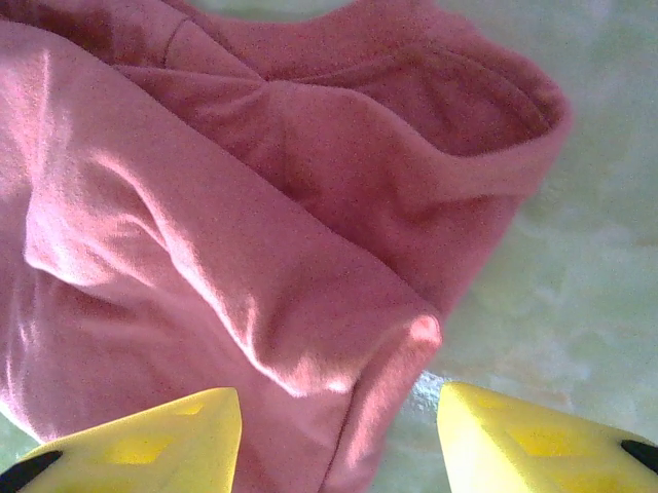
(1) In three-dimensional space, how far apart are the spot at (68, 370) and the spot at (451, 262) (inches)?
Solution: 6.7 in
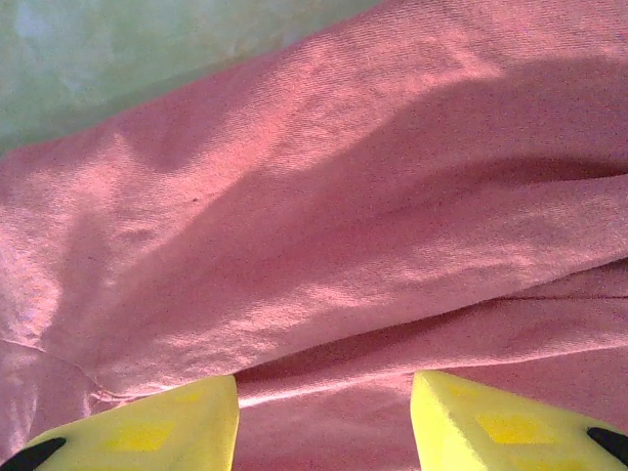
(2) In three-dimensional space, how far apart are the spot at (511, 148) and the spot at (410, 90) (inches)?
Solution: 1.7 in
